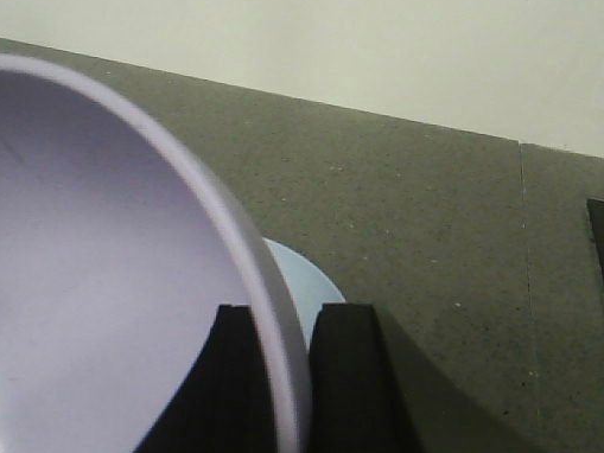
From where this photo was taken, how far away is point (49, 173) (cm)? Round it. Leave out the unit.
14
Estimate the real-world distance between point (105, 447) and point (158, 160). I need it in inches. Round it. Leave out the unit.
3
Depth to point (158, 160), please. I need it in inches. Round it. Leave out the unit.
5
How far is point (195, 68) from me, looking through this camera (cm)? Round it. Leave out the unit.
74
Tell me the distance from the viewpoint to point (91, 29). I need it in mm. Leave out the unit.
745
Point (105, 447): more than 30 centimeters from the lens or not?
no
